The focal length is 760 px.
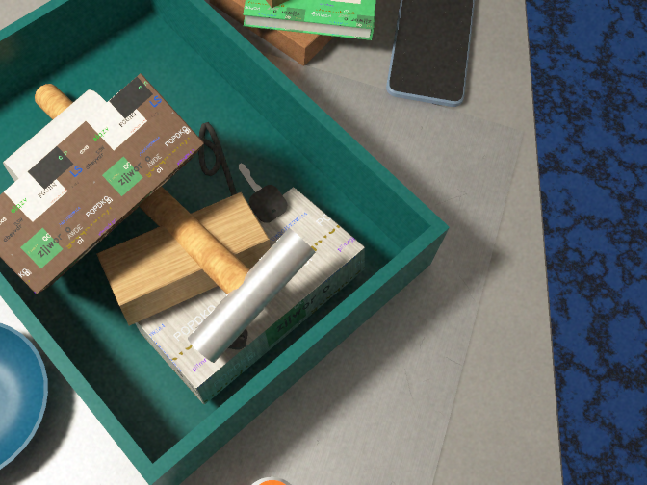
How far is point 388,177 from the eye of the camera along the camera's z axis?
627 mm

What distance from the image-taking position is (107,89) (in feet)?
2.39

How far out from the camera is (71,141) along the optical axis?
53.0 centimetres

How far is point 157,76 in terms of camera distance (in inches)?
29.16

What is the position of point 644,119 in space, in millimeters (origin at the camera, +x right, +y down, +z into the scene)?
(746, -286, 1805)

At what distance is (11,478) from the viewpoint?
57.3 centimetres

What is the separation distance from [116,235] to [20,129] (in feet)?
0.49

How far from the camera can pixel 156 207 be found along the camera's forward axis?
59.9 centimetres

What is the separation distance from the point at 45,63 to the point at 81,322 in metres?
0.27

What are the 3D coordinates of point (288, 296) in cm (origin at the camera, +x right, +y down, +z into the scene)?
(-2.8, 4.3, 60.0)

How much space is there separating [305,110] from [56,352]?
11.26 inches

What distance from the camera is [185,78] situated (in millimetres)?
742

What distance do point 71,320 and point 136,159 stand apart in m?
0.17

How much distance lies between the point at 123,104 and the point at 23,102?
0.762 feet

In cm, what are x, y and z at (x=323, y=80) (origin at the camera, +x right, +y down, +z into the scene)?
(-0.1, -16.2, 75.7)

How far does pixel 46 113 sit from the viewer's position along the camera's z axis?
2.271ft

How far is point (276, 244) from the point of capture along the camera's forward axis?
21.68 inches
